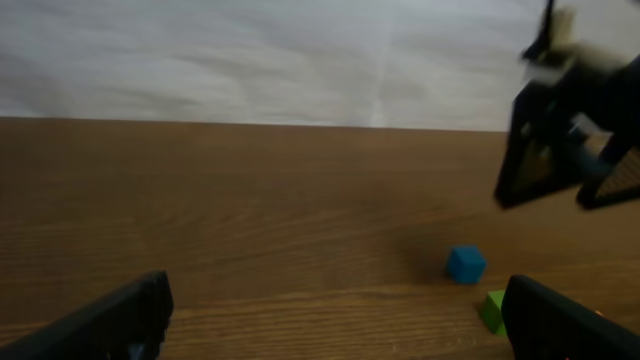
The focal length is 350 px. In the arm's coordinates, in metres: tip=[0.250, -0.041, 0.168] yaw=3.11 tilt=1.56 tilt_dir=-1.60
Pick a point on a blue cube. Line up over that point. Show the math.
Blue cube: pixel (467, 264)
Spot straight below the gripper: below the image
Gap right in the image ≈ 0.140 m
Gap up in the image ≈ 0.199 m
Image right, in the arm's axes = (cos(yaw), sin(yaw)) = (cos(3.11), sin(3.11)) = (-1.000, 0.032)
Image up, in the arm's axes = (-sin(yaw), cos(yaw)) = (-0.032, -1.000)
Move = gap right × image right + gap up × image up = 0.140 × (-1.000, 0.032) + 0.199 × (-0.032, -1.000) = (-0.146, -0.195) m
New position = tip + move = (0.250, -0.041) + (-0.146, -0.195) = (0.104, -0.236) m
Distance to move = √((-0.146)² + (-0.195)²) = 0.244 m
Lined up to begin with (within 0.02 m)? 0.244 ≥ 0.02, so no
